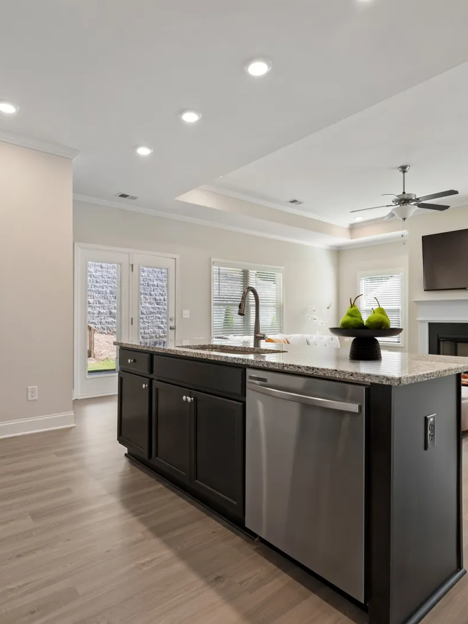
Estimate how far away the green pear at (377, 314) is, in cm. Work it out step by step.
Edge pixels: (378, 302), (378, 329)
True size ≈ 12.7 cm
Apparent size = 329 − 302 = 27 px
Focal length ≈ 410 px
Distance = focal length × true size ÷ apparent size = 410 × 12.7 ÷ 27 = 192.9 cm
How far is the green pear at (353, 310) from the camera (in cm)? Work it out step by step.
Edge pixels: (357, 295), (357, 329)
True size ≈ 16.3 cm
Apparent size = 329 − 295 = 34 px
Distance = focal length × true size ÷ apparent size = 410 × 16.3 ÷ 34 = 196.6 cm
